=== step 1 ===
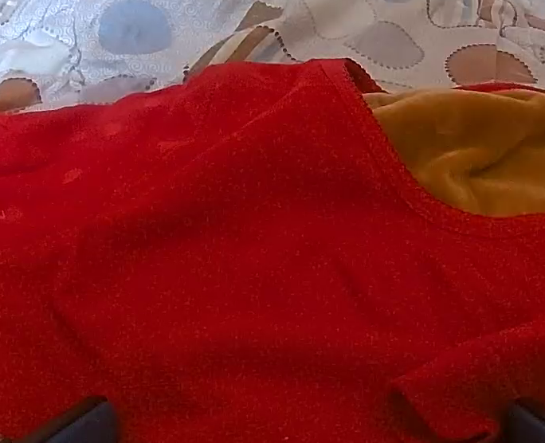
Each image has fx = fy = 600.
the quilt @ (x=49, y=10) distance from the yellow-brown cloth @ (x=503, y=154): 0.319 m
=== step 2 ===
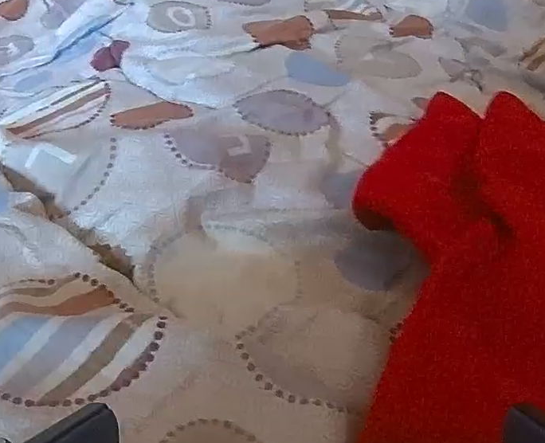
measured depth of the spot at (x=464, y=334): 0.198 m
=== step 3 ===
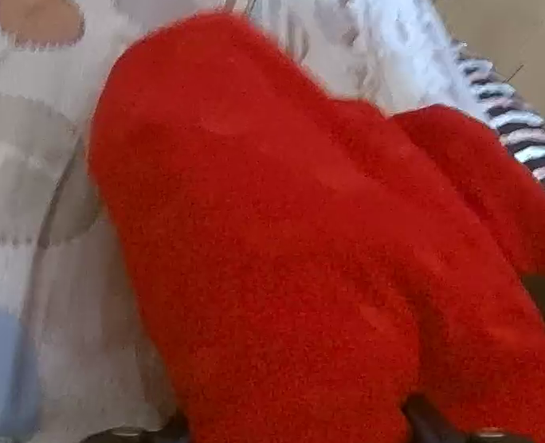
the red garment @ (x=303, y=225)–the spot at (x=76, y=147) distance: 0.115 m
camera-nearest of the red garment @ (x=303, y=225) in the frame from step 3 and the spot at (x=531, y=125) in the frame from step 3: The red garment @ (x=303, y=225) in the frame from step 3
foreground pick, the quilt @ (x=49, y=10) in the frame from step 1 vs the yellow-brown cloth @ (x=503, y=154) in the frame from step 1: The yellow-brown cloth
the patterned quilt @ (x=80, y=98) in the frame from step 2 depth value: 0.375 m
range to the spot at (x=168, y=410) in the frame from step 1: 0.141 m
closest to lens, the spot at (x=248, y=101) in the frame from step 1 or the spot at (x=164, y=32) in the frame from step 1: The spot at (x=248, y=101) in the frame from step 1
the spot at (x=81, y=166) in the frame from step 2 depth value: 0.285 m
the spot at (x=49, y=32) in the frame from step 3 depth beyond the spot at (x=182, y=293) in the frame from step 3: 0.103 m
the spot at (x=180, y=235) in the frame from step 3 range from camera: 0.158 m
